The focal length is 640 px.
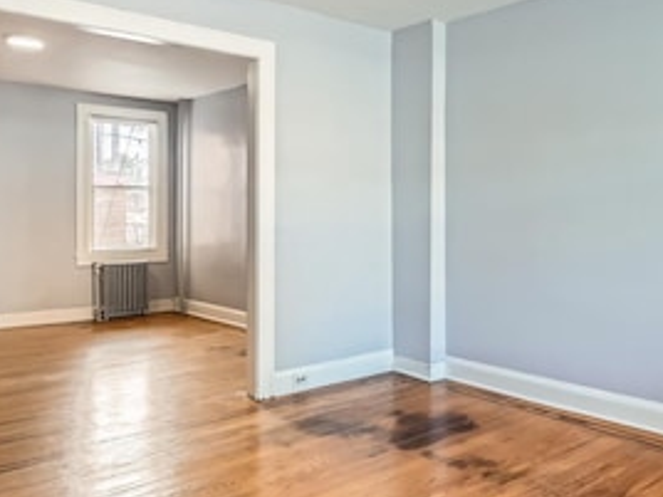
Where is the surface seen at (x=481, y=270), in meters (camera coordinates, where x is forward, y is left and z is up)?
(4.32, -1.05, -0.15)

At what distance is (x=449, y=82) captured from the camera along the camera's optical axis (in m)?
4.45

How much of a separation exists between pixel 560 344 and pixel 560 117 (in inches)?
55.6

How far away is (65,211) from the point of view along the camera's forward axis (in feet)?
25.1

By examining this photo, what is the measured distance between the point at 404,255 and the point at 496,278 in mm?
797

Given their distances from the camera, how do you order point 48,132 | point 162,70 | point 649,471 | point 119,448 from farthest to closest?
point 48,132 > point 162,70 > point 119,448 > point 649,471

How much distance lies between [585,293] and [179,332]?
14.4 feet

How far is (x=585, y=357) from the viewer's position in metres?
3.68

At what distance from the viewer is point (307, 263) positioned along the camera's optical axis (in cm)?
448

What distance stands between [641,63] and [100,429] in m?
3.66

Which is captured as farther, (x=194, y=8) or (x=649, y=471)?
(x=194, y=8)

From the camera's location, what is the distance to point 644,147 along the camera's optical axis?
10.8 ft

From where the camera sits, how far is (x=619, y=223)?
344cm

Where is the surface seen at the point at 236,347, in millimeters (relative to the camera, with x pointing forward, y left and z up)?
(6009, 775, -848)

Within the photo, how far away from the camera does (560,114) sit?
147 inches

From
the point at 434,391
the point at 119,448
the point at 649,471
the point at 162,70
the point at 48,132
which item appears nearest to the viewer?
the point at 649,471

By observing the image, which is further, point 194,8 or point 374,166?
point 374,166

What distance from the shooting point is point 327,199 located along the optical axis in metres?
4.53

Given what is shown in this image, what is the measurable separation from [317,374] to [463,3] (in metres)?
2.68

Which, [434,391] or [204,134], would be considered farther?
[204,134]

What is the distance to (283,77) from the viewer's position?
4.31m

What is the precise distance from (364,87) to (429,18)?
0.69 m

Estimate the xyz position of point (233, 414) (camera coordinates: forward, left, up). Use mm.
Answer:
(4071, 532, -966)
